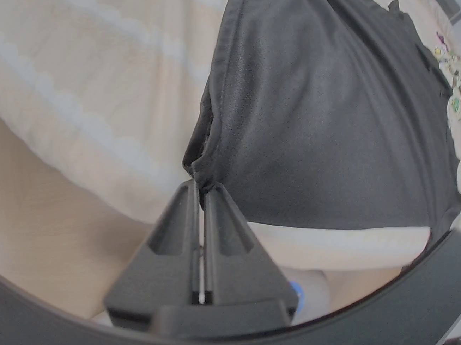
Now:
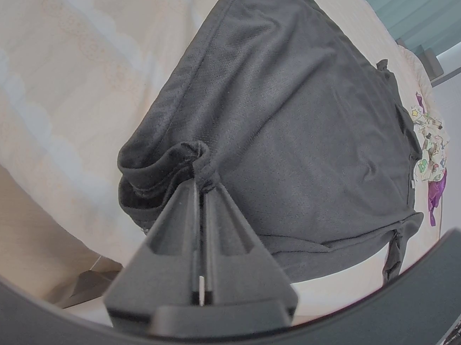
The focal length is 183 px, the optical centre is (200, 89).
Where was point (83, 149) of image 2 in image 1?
[111, 118]
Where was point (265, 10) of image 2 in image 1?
out of view
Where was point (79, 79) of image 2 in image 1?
[98, 62]
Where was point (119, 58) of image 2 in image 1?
[129, 38]
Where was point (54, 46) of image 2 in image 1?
[72, 41]
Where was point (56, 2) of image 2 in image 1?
[64, 7]
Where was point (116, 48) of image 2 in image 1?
[125, 30]
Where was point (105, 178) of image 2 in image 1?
[135, 139]
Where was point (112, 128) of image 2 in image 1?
[134, 95]
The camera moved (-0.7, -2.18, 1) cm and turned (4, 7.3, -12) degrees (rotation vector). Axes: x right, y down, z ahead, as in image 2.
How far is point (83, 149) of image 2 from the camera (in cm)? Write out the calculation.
Match in image 1: (111, 118)
Lens distortion: too large to triangulate
Depth ≈ 9.1 cm
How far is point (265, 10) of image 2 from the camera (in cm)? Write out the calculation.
Match in image 1: out of view, so can't triangulate
Depth ≈ 20.5 cm
